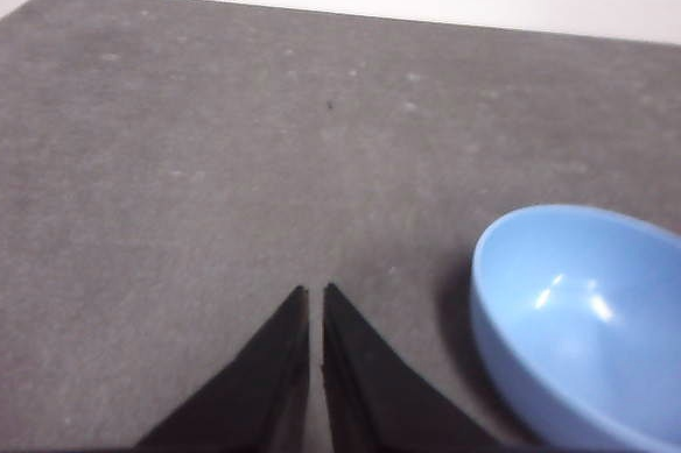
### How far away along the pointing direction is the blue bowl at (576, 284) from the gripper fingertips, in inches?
The blue bowl at (576, 284) is 5.8 in ahead.

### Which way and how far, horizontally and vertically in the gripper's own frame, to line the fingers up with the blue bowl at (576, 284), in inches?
Go 5.6 in to the right and 3.5 in down.

